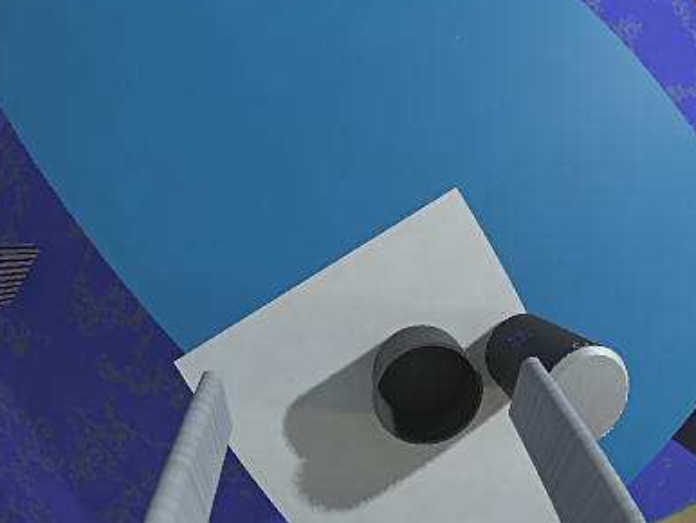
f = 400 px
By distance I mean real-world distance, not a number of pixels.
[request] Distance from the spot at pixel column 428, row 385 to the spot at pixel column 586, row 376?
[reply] Approx. 0.15 m.
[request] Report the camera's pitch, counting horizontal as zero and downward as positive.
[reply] Approx. 86 degrees.
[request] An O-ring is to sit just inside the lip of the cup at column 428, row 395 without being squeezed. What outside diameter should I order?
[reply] Approx. 0.07 m.
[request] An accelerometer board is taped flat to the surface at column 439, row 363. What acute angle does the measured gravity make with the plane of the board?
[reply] Approx. 90 degrees.
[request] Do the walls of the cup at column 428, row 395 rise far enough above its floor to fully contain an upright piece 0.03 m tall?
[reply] Yes.
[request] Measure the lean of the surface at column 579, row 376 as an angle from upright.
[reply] Approx. 90 degrees.
